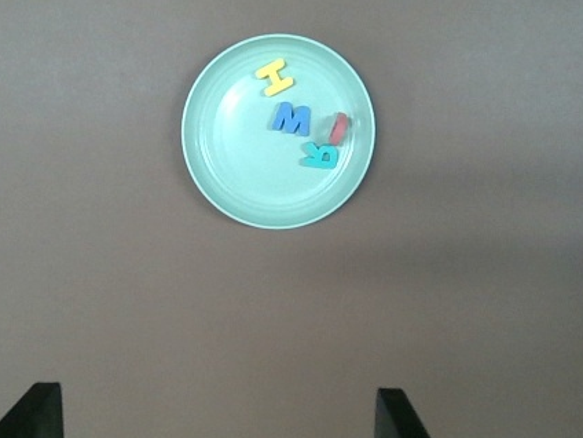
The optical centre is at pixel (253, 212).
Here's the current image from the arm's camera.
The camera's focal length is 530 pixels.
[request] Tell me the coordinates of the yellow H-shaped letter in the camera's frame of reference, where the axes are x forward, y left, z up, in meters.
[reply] 0.557, -0.019, 0.149
